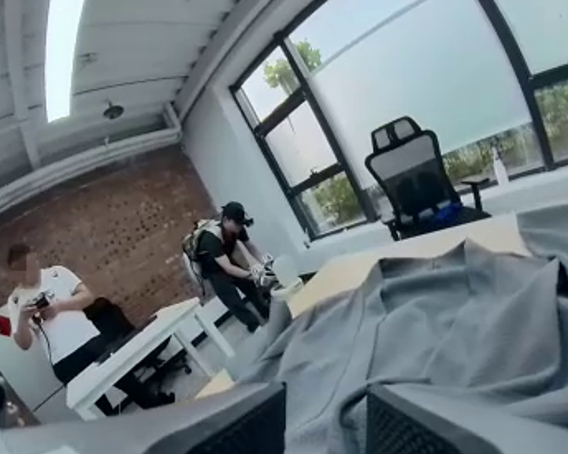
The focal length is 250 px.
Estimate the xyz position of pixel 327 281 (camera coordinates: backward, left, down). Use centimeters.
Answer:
(-56.8, -10.2, 12.8)

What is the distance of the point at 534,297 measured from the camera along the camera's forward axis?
144mm

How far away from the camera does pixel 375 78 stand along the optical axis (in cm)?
194.3

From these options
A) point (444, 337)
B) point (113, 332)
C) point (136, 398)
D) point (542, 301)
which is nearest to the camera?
point (542, 301)

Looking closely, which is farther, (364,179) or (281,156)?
(281,156)

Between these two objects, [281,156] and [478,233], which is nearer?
[478,233]

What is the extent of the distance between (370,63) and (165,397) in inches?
131.32

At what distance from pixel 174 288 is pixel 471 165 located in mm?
3430

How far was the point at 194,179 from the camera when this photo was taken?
356.3 cm

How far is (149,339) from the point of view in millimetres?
1065

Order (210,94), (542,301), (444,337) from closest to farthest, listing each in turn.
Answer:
(542,301), (444,337), (210,94)

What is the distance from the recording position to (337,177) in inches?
101.61

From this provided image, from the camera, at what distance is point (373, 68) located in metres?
1.917

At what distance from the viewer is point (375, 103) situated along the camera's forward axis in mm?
2030

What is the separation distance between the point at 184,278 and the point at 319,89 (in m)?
2.665

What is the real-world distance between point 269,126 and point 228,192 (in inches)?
39.89

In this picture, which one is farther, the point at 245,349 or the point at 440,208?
the point at 440,208

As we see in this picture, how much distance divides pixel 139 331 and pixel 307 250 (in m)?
1.915

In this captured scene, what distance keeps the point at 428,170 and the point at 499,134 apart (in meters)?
0.765

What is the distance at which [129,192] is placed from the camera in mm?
2967

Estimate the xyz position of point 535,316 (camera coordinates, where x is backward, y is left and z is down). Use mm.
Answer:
(-133, -207, 68)

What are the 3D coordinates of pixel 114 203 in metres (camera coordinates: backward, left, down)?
(-2.823, 2.038, -0.322)

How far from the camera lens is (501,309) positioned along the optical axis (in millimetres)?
168
